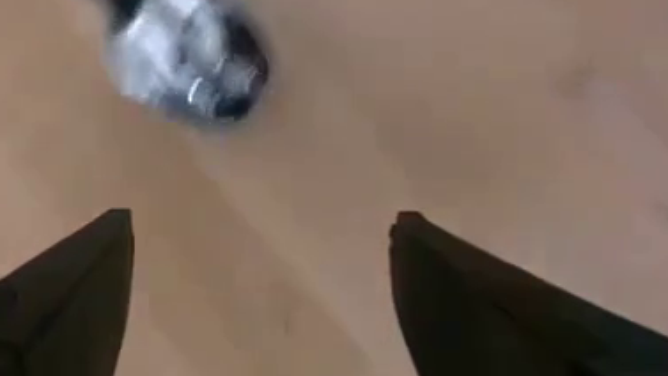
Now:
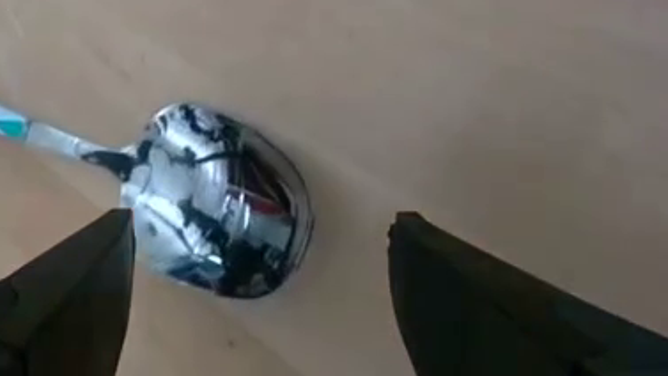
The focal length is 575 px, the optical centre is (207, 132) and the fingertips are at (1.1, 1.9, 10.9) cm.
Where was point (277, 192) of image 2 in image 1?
[262, 63]
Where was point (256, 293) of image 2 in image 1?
[212, 123]
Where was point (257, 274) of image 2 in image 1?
[227, 117]
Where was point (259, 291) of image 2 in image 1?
[216, 123]
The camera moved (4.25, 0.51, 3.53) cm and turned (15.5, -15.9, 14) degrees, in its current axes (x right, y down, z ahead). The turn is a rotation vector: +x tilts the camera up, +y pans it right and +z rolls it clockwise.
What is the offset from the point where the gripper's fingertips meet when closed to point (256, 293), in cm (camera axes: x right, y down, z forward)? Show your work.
Match in image 1: (212, 123)
Lens distortion: small
With the camera's turn undone = (212, 123) rotated by (-15.5, 15.9, -14) degrees = (396, 263)
Shift in x = 396 - 256 = 140 px
Pixels from centre = 396 - 207 = 189 px
Depth = (focal length * move right - pixels from centre * move ahead) / shift = (575 * 4.25 - 189 * 3.53) / 140 = (2443.75 - 667.17) / 140 = 1776.58 / 140 = 12.7 cm
Right of the camera = (x - centre x) * depth / focal length = (256 - 207) * 12.7 / 575 = 1.1 cm
Down from the camera = (y - centre y) * depth / focal length = (293 - 132) * 12.7 / 575 = 3.6 cm
From the fingertips = (right, down, depth) - fingertips = (1.1, 3.6, 12.7) - (1.1, 1.9, 10.9) = (0.0, 1.7, 1.8) cm
Between the fingers? no
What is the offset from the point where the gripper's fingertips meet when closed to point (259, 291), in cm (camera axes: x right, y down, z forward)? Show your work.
Match in image 1: (216, 123)
Lens distortion: small
With the camera's turn undone = (216, 123) rotated by (-15.5, 15.9, -14) degrees = (400, 262)
Shift in x = 400 - 259 = 141 px
Pixels from centre = 400 - 207 = 193 px
Depth = (focal length * move right - pixels from centre * move ahead) / shift = (575 * 4.25 - 193 * 3.53) / 141 = (2443.75 - 681.29) / 141 = 1762.46 / 141 = 12.5 cm
Right of the camera = (x - centre x) * depth / focal length = (259 - 207) * 12.5 / 575 = 1.1 cm
Down from the camera = (y - centre y) * depth / focal length = (291 - 132) * 12.5 / 575 = 3.5 cm
From the fingertips = (right, down, depth) - fingertips = (1.1, 3.5, 12.5) - (1.1, 1.9, 10.9) = (0.0, 1.6, 1.6) cm
Between the fingers? no
